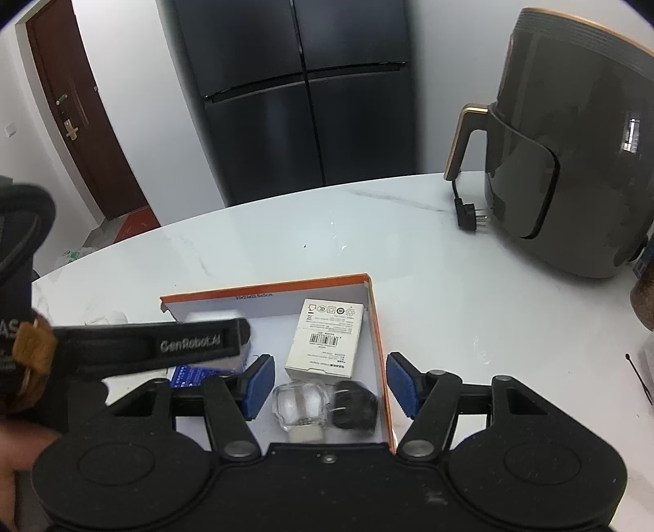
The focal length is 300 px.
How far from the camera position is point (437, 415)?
6.9 centimetres

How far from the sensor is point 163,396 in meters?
0.077

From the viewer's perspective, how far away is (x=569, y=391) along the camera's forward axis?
0.705ft

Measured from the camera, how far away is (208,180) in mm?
1171

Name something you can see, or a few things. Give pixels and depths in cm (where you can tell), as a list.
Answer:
- dark air fryer (572,163): 20.5 cm
- black charger (353,405): 21.6 cm
- small glass jar (300,405)
- orange-edged white cardboard box (266,289): 29.9 cm
- white labelled carton (327,335): 26.9 cm
- black fridge (303,94): 99.3 cm

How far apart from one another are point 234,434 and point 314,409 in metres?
0.183

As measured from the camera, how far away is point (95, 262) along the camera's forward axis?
47.8 centimetres

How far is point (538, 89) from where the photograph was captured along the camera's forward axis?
8.14 inches

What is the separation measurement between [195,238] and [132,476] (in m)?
0.467

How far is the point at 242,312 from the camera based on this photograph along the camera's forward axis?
318mm

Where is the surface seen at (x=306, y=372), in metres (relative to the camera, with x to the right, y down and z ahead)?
(-0.017, 0.071, 0.251)

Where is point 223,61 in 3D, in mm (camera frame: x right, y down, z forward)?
(-380, -826, 847)

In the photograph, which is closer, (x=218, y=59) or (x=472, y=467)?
(x=472, y=467)

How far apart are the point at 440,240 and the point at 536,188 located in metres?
0.147

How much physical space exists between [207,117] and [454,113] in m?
0.920

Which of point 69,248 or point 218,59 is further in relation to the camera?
point 69,248

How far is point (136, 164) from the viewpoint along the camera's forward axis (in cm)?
103.9

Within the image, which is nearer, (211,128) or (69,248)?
(211,128)
